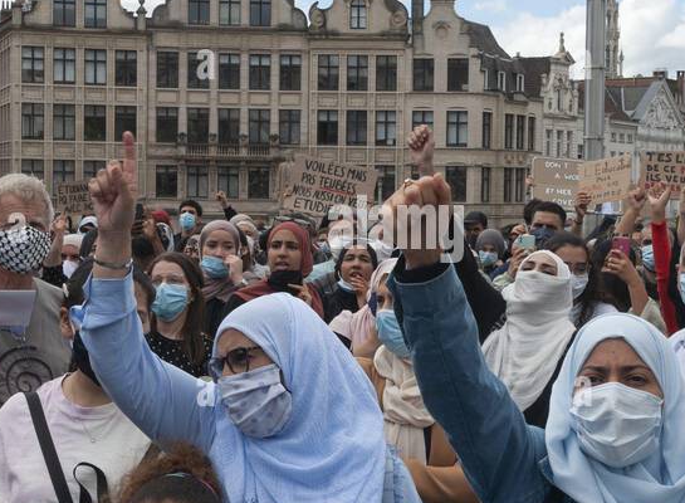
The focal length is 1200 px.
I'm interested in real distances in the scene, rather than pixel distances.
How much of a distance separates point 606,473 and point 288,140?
59.9m

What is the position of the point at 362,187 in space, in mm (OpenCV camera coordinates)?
(224, -693, 13133)

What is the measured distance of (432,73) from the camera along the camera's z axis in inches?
2443

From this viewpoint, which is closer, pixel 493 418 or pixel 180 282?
pixel 493 418

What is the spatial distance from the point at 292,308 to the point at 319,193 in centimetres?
997

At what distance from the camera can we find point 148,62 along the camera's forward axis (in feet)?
199

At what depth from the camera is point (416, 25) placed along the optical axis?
62.0 m

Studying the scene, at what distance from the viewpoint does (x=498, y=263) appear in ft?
37.4

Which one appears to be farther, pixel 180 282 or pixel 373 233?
pixel 373 233

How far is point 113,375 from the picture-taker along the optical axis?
3.16 meters

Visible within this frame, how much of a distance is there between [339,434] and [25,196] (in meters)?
2.58

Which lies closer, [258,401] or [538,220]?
[258,401]

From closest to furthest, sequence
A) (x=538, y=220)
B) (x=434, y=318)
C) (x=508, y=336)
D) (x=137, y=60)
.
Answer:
1. (x=434, y=318)
2. (x=508, y=336)
3. (x=538, y=220)
4. (x=137, y=60)

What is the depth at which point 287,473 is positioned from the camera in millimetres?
3017

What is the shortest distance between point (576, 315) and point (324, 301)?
2.90 m

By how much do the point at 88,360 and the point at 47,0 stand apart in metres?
59.9

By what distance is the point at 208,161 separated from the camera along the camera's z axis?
61.2 meters

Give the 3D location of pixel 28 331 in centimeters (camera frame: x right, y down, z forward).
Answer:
(-123, 32, 476)

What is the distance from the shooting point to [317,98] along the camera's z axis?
61642mm

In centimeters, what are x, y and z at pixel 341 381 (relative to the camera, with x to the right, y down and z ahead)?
(0, 34, 313)

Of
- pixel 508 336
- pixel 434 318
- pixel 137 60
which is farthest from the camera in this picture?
pixel 137 60

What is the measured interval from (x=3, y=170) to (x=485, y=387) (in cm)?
6372

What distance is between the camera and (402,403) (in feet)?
15.5
